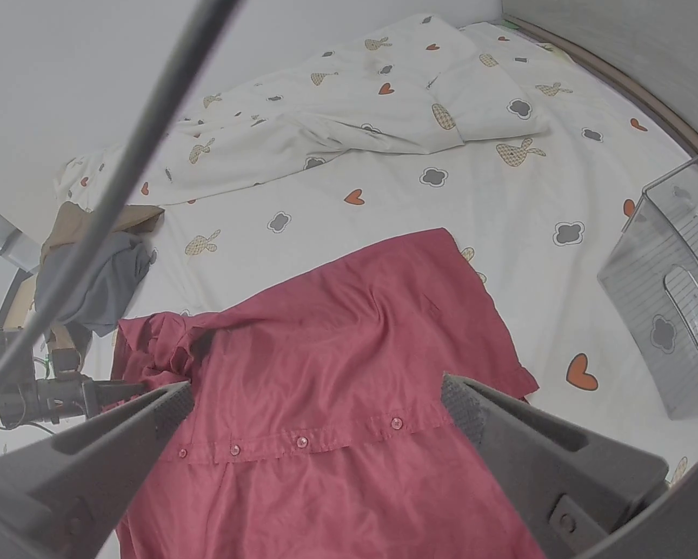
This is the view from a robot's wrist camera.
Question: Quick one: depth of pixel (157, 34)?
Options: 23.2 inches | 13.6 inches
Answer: 23.2 inches

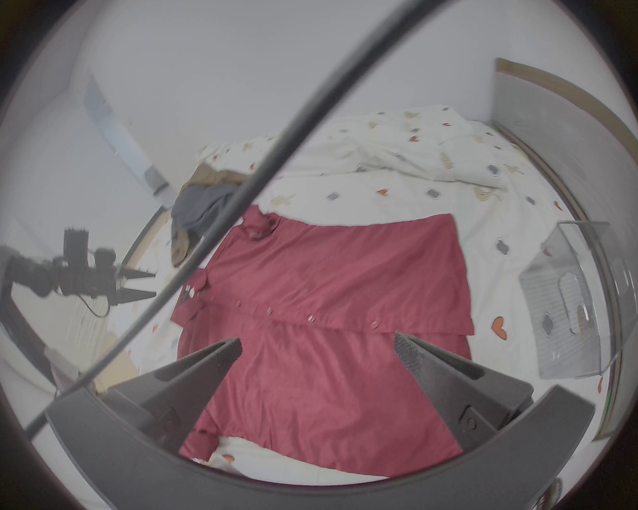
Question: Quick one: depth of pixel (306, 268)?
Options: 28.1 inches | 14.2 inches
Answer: 14.2 inches

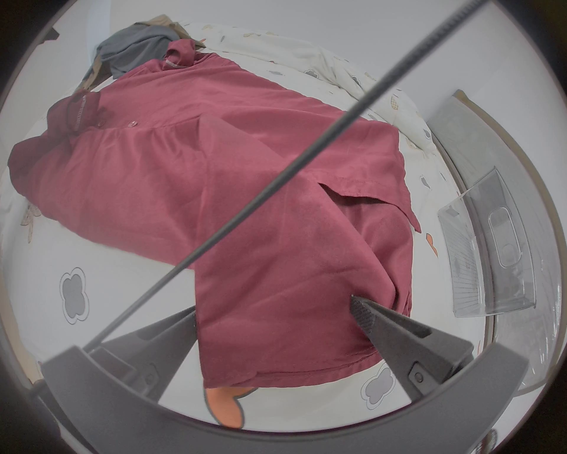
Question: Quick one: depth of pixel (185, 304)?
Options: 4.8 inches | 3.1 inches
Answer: 3.1 inches

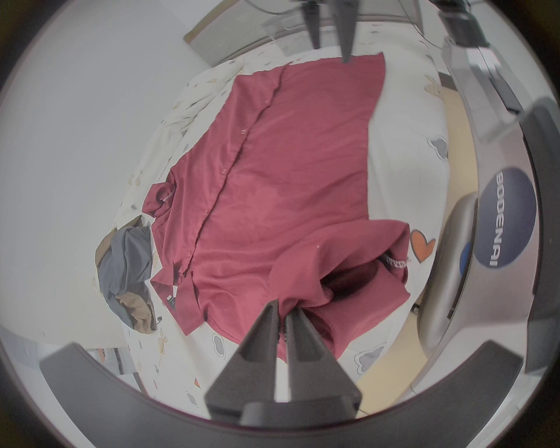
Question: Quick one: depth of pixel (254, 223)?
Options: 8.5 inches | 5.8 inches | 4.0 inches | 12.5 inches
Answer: 8.5 inches

